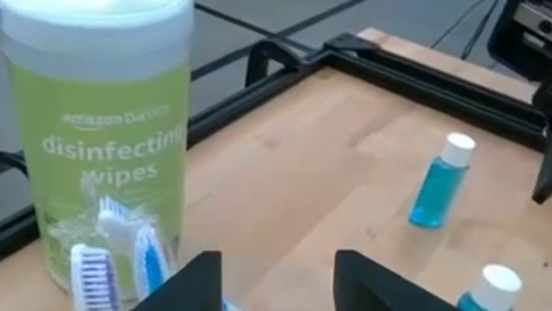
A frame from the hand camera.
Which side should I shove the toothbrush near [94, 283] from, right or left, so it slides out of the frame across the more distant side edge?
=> left
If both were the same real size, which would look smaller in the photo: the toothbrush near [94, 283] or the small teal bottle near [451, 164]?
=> the small teal bottle
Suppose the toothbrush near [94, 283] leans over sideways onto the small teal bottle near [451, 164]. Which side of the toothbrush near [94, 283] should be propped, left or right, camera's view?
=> right
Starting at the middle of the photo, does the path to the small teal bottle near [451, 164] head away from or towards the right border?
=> towards
